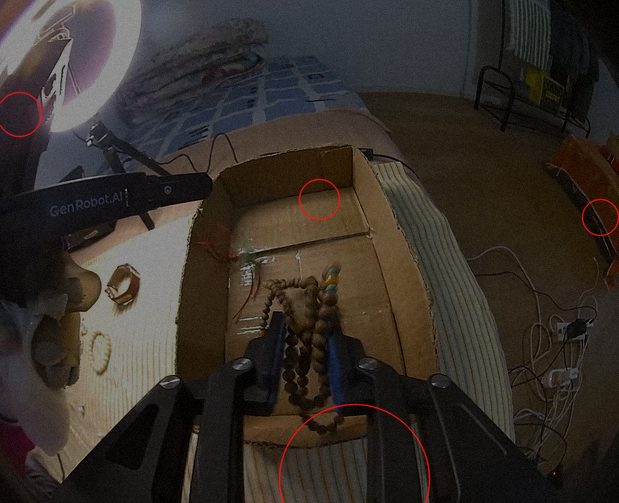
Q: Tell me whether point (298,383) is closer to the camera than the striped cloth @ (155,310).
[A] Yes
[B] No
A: [A] Yes
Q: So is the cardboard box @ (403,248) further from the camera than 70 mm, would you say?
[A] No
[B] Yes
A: [B] Yes
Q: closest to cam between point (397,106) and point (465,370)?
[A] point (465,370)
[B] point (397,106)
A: [A] point (465,370)
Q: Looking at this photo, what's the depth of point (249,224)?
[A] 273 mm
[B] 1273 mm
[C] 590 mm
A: [A] 273 mm
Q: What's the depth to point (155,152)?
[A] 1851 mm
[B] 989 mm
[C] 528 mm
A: [C] 528 mm
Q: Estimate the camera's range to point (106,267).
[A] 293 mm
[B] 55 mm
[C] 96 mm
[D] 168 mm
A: [A] 293 mm
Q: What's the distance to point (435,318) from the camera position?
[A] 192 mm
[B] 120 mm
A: [A] 192 mm
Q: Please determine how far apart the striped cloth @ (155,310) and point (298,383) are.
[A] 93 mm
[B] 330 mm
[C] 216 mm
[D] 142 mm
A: [C] 216 mm
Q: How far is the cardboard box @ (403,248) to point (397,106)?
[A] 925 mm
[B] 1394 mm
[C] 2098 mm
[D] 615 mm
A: [B] 1394 mm
